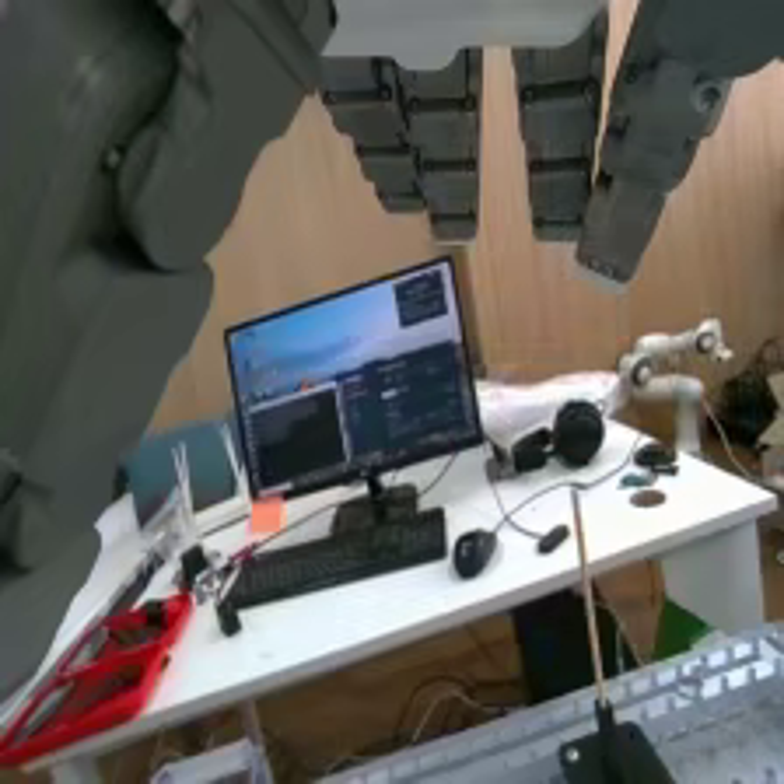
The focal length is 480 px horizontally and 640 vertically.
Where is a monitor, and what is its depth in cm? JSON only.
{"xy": [358, 376], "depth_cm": 107.8}
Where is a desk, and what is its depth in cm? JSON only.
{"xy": [386, 603], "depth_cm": 78.6}
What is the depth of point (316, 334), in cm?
108.8
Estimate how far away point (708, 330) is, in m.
2.499
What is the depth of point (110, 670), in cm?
80.0
